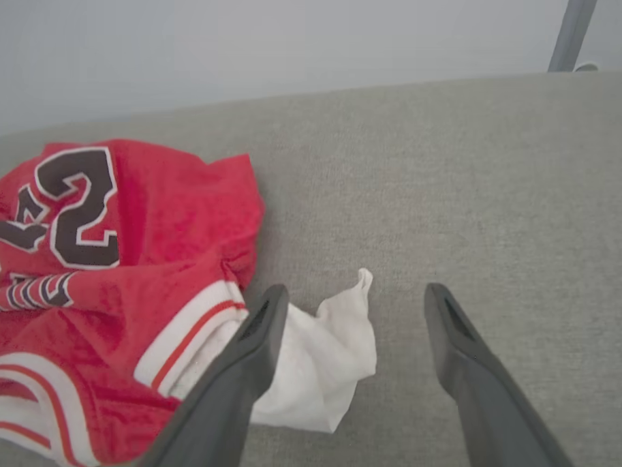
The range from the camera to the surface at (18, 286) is 8 inches.
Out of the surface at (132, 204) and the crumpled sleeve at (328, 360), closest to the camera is the crumpled sleeve at (328, 360).
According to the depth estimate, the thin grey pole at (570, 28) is 17 inches from the camera.
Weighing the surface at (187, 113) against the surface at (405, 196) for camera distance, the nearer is the surface at (405, 196).
